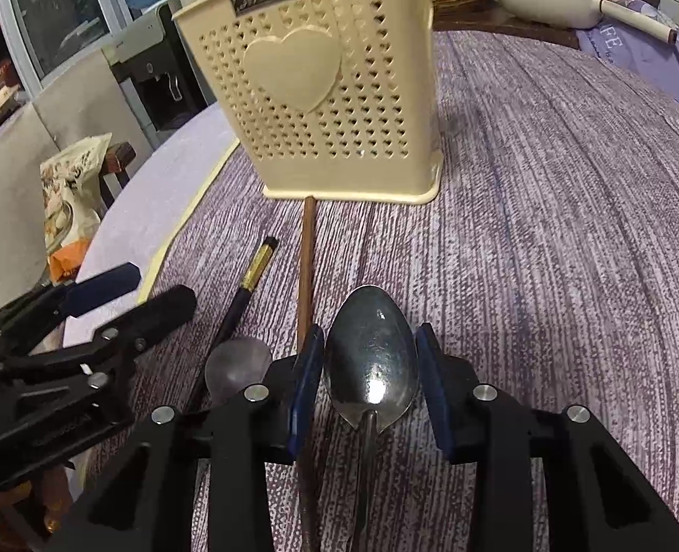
- Need depth of point <185, 418> from the camera. Report lengths in cm. Return JSON.
- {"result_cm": 7.5}
- In terms of depth, which comes first from the camera: point <452, 12> or point <365, 366>? Return JSON.
- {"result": "point <365, 366>"}
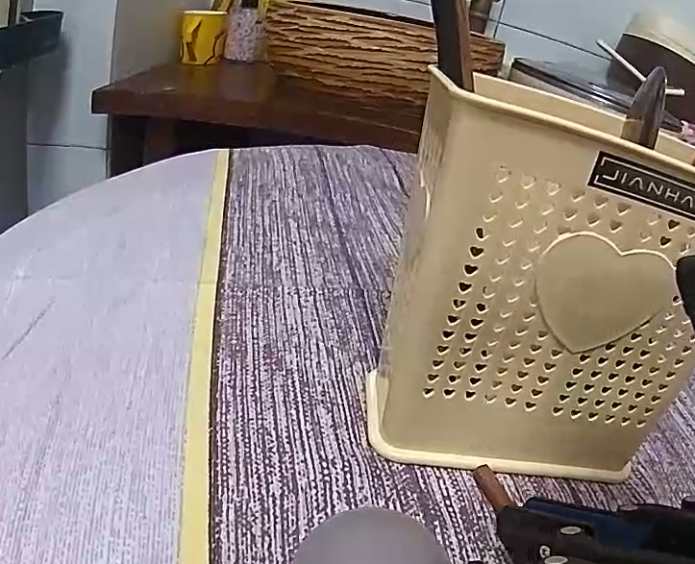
- Need depth of point <477, 217> from the camera. Report lengths in cm. Return JSON.
- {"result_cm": 18.7}
- In terms of depth, which comes first from the camera: point <234, 384> or point <200, 57>? Return JSON.
- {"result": "point <234, 384>"}
